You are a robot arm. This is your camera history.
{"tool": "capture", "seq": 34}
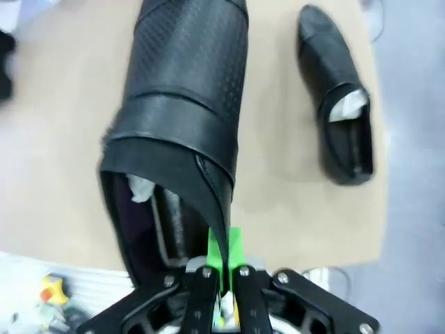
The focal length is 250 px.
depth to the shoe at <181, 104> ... 4 in
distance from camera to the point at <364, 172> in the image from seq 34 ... 11 in
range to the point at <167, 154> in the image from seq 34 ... 4 in
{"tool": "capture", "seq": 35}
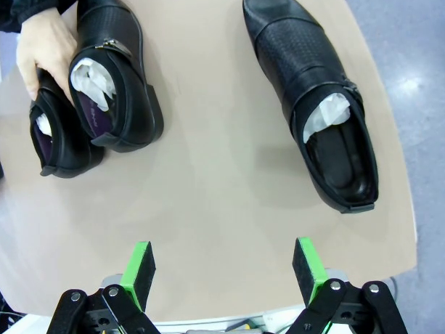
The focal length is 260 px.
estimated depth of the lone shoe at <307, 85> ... 8 in
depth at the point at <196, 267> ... 15 in
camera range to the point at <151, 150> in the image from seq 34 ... 4 in
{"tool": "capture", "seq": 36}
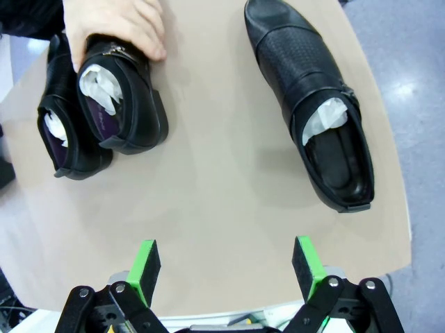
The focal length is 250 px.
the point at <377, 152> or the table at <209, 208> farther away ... the table at <209, 208>
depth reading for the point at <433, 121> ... 37 in
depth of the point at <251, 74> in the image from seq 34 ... 14 in
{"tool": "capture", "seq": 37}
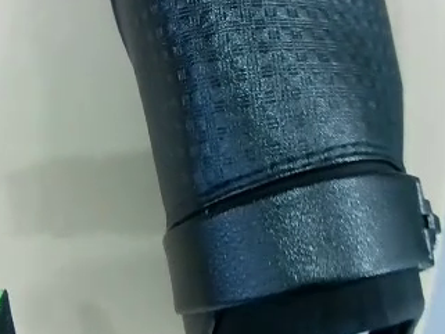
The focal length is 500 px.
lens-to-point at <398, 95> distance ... 5 in
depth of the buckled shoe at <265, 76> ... 5 in
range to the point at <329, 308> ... 4 in
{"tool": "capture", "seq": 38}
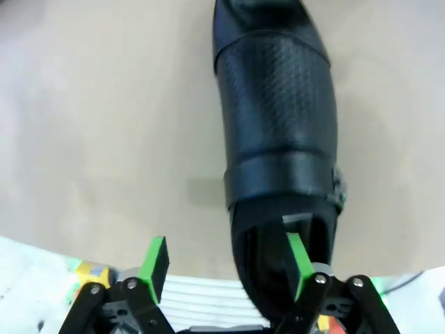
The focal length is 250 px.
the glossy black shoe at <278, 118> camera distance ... 5 in
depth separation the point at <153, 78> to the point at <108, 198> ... 2 in
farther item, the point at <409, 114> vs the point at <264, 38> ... the point at <409, 114>
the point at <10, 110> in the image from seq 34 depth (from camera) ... 17 in
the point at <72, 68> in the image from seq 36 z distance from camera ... 12 in
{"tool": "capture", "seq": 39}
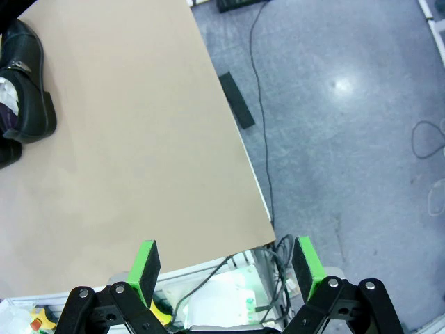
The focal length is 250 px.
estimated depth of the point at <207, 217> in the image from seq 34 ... 4 in
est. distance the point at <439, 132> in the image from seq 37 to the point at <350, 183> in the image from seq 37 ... 5 in
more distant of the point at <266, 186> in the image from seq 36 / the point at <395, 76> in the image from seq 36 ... the point at <395, 76> in the image from seq 36
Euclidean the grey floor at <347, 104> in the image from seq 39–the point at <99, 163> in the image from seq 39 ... 48 in
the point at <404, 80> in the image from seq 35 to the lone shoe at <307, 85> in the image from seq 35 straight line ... 45 in
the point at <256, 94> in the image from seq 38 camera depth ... 5 in
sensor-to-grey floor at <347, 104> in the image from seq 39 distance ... 47 in
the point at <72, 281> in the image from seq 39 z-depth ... 17 in
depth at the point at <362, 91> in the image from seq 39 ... 46 in
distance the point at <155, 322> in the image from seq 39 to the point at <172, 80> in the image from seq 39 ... 13 in
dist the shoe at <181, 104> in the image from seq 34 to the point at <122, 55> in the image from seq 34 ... 14 in
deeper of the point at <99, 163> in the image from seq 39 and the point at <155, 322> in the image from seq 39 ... the point at <99, 163> in the image from seq 39
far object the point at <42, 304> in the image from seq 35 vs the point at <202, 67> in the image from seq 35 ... the point at <42, 304> in the image from seq 35
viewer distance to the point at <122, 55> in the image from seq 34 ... 15 in
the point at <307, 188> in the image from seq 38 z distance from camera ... 5 in
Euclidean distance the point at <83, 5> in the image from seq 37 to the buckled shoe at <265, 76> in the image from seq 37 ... 3 in
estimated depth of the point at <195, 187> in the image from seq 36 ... 14 in
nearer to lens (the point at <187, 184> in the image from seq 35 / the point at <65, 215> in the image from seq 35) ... the point at <187, 184> in the image from seq 35
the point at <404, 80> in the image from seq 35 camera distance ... 39 in
